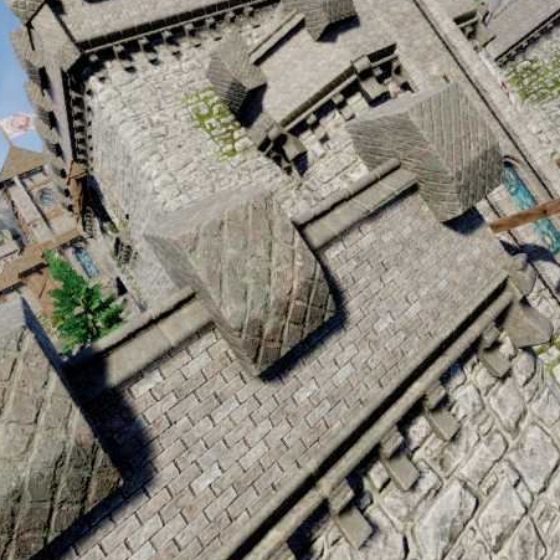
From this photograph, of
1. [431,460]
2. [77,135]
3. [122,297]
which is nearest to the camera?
[431,460]

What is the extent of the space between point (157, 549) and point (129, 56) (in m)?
14.8

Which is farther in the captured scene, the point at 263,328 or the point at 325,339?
the point at 325,339

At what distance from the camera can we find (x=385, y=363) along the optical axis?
5634 millimetres

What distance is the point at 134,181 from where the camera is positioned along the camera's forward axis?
14422 mm

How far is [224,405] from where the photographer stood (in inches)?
182

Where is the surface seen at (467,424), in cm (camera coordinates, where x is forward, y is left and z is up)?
(663, -284, -218)

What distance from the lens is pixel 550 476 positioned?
7092 mm

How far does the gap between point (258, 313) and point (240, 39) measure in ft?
39.8

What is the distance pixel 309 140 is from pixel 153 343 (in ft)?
36.5

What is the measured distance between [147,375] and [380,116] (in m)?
5.18

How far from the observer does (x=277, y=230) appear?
4752mm

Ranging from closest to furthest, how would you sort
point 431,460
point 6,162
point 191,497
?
point 191,497 → point 431,460 → point 6,162

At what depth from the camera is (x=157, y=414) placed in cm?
431

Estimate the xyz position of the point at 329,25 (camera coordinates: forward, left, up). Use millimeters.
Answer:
(11881, -1506, 7866)

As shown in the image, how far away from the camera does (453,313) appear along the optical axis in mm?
6332

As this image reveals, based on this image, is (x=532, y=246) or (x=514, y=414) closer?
(x=514, y=414)

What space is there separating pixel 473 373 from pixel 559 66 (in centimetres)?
3705

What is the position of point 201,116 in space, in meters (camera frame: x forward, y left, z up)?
(14.08, 2.92, 6.10)

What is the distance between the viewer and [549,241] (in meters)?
15.2

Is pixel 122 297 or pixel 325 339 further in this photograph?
pixel 122 297

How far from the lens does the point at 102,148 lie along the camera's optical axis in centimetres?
1543

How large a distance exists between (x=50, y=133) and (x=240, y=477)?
846 inches
